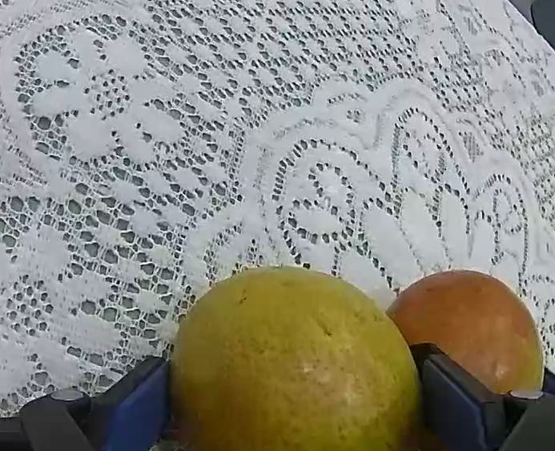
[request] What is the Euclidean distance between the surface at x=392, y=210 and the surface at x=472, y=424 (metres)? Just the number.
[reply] 0.149
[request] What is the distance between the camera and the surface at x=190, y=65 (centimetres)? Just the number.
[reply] 20.8
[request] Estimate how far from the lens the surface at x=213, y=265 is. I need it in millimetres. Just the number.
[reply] 190
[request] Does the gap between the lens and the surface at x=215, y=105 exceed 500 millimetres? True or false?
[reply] false
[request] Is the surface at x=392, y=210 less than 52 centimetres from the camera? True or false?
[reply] true
